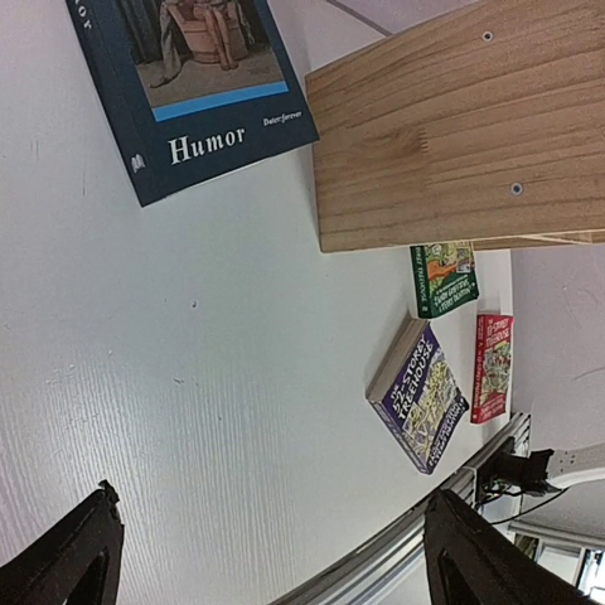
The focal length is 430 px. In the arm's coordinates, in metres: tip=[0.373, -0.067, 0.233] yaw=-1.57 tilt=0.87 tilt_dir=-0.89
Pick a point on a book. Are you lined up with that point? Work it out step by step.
Book: pixel (197, 85)
Where the gripper would land, going straight down: (51, 388)
Error right in the picture ≈ 0.083 m
Error up in the picture ≈ 0.225 m
Picture right, in the arm's axes = (cos(yaw), sin(yaw)) = (cos(-1.57), sin(-1.57)) = (0.001, -1.000)
Picture up, in the arm's axes = (-sin(yaw), cos(yaw)) = (1.000, 0.001)
Move = error right · picture right + error up · picture up = 0.083 · (0.001, -1.000) + 0.225 · (1.000, 0.001) = (0.225, -0.083) m
New position = tip + move = (0.373, -0.067) + (0.225, -0.083) = (0.598, -0.150) m
Distance to move = √(0.225² + (-0.083)²) = 0.240 m
Lined up (within 0.02 m)? 0.240 ≥ 0.02, so no
